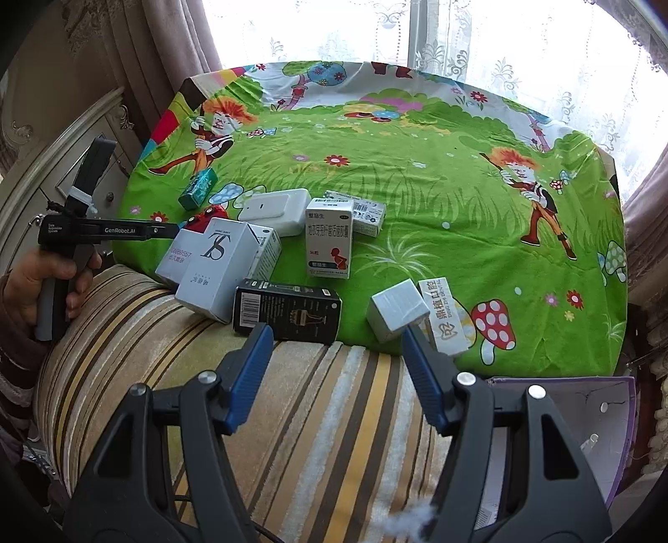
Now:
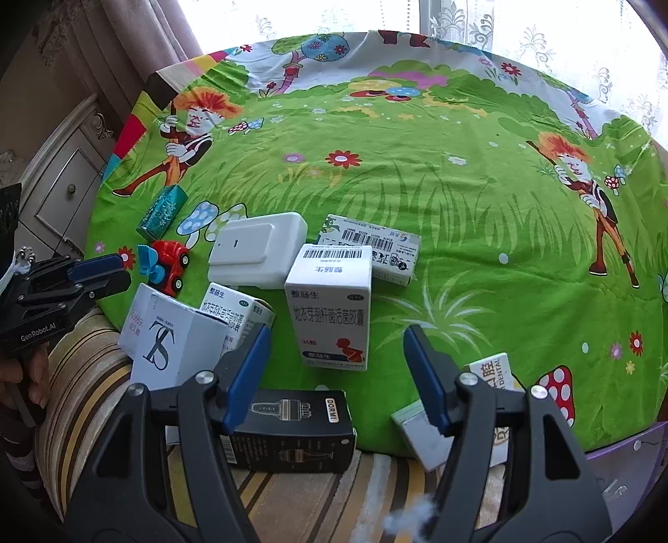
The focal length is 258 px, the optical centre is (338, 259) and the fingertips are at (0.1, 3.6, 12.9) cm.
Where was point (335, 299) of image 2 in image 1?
[333, 218]
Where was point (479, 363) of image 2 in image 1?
[425, 281]
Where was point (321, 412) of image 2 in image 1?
[319, 291]
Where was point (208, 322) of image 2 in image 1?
[250, 235]
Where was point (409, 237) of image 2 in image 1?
[378, 204]
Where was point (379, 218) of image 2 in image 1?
[359, 196]
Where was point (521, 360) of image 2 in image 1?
[460, 290]
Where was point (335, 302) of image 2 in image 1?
[332, 221]
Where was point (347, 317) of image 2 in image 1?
[339, 231]
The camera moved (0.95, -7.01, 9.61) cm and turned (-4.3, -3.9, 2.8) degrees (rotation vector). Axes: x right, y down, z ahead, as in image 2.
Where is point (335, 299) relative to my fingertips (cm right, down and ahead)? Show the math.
Same point in image 1: (333, 218)
Lens distortion: small
Without the rotation = (333, 218) rotated by (4.3, 3.9, -2.8) degrees = (348, 198)
Parallax in y = 198 - 299 = -101 px
Pixels from centre = 198 - 259 = -61 px
Depth = (focal length · move down - pixels from centre · move ahead) / parallax = (258 · (-7.01) - (-61) · 9.61) / (-101) = (-1808.58 - (-586.21)) / (-101) = -1222.37 / (-101) = 12.1 cm
Right of the camera = (x - centre x) · depth / focal length = (335 - 338) · 12.1 / 258 = -0.1 cm
Down from the camera = (y - centre y) · depth / focal length = (299 - 259) · 12.1 / 258 = 1.9 cm
Offset = (right, down, depth) - fingertips = (-0.1, 1.9, 12.1) - (0.1, 3.6, 12.9) = (-0.2, -1.7, -0.8) cm
Between the fingers? no
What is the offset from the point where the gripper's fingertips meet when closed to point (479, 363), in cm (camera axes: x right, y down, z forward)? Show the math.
Same point in image 1: (425, 281)
Lens distortion: too large to triangulate
Depth ≈ 14.1 cm
Right of the camera ≈ 9.3 cm
Down from the camera ≈ 6.9 cm
Offset = (right, down, depth) - fingertips = (9.3, 6.9, 14.1) - (0.1, 3.6, 12.9) = (9.2, 3.3, 1.2) cm
Between the fingers? no
